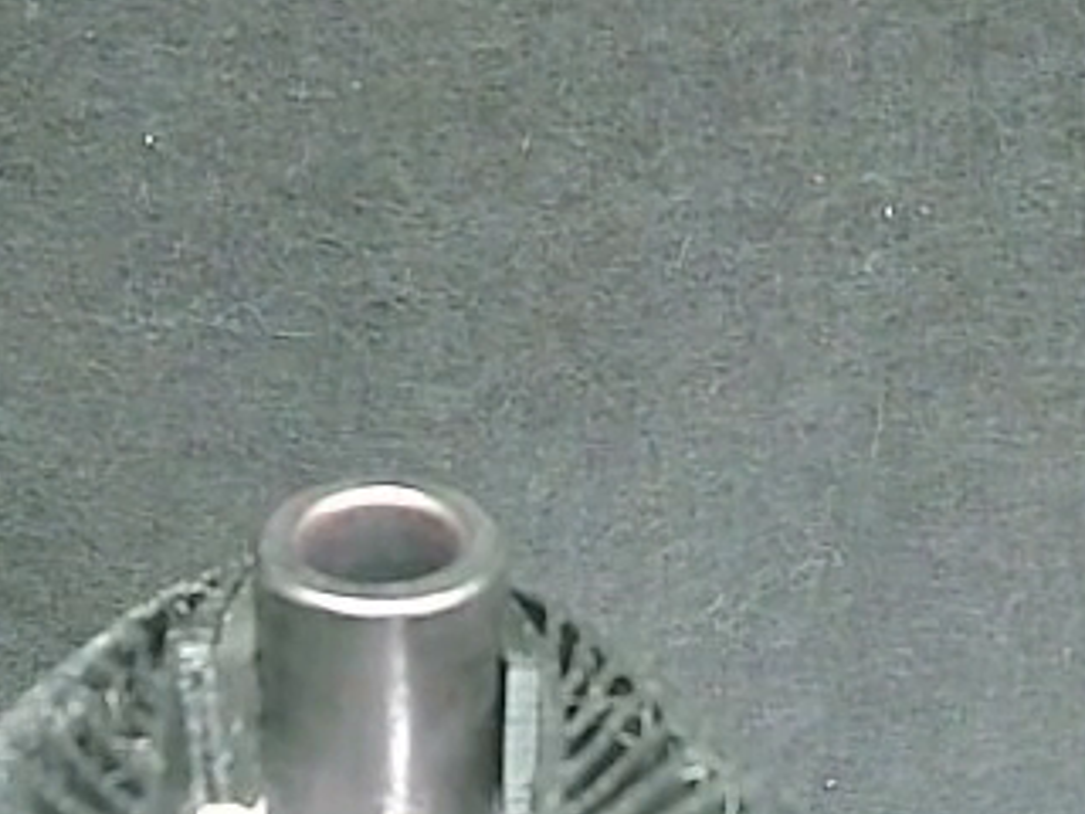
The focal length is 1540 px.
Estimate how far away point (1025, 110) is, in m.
0.23
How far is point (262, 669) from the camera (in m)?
0.12
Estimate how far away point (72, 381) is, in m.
0.23
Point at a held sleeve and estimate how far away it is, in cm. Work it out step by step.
Position in the image: (381, 761)
Edge pixels: (263, 735), (503, 722)
Span in the image = sqrt((503 - 263)^2 + (735 - 722)^2) = 240 px
True span ≈ 1.9 cm
Depth = focal length * true span / span in the image = 1540 * 1.9 / 240 = 12.2 cm
